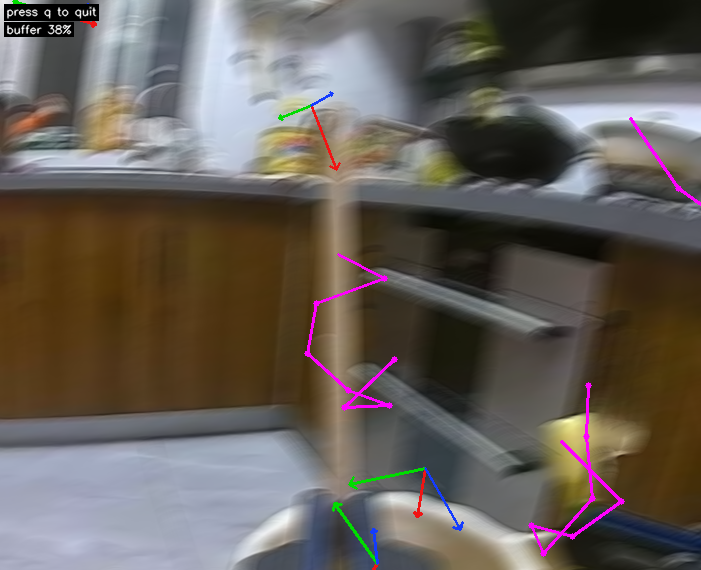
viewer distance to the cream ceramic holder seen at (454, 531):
0.15 m
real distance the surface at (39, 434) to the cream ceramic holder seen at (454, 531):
1.54 m
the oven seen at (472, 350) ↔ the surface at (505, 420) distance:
0.14 m
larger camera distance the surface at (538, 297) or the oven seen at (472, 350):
the oven seen at (472, 350)
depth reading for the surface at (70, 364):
1.34 m
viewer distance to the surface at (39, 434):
1.32 m
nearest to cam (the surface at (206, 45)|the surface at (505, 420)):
the surface at (505, 420)
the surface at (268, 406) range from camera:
1.65 m
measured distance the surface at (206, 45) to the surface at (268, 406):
1.45 m
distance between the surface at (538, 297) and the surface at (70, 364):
1.23 m
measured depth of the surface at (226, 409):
1.59 m
